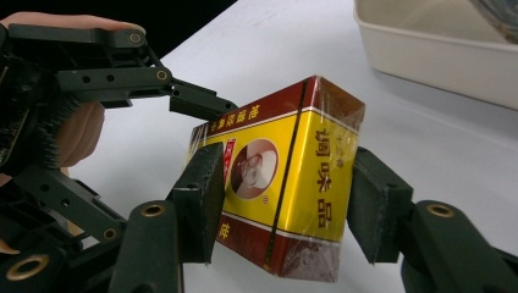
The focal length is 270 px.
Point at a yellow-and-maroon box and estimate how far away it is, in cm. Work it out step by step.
Pixel: (288, 136)
Edges: (254, 262), (284, 89)
Span in pixels = √((284 − 254)² + (262 − 89)²) = 176 px
True span ≈ 6.1 cm
Depth = focal length × true span / span in pixels = 270 × 6.1 / 176 = 9.4 cm
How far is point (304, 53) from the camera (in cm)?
28.9
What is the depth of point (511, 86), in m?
0.145
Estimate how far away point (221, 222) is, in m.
0.109
